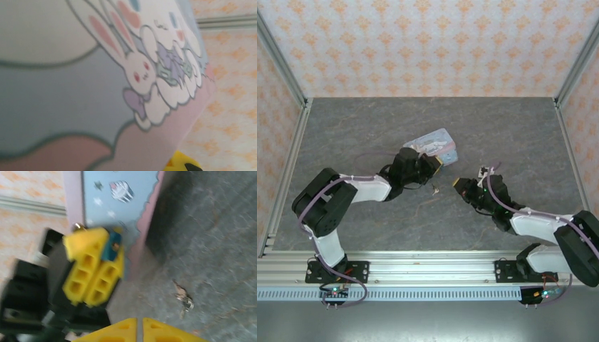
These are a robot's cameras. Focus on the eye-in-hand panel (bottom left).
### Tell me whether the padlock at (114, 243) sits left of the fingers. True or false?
true

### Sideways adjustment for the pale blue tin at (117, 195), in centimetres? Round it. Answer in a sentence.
Relative to the jaws, the side-to-side position of the pale blue tin at (117, 195) is 2 cm left.

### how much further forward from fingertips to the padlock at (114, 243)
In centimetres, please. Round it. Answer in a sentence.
For the fingertips to be even with the padlock at (114, 243), the arm must advance 7 cm.

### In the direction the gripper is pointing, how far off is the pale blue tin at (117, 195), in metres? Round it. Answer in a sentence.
Depth-wise, along the approach, the pale blue tin at (117, 195) lies in front of the fingers by 0.08 m.

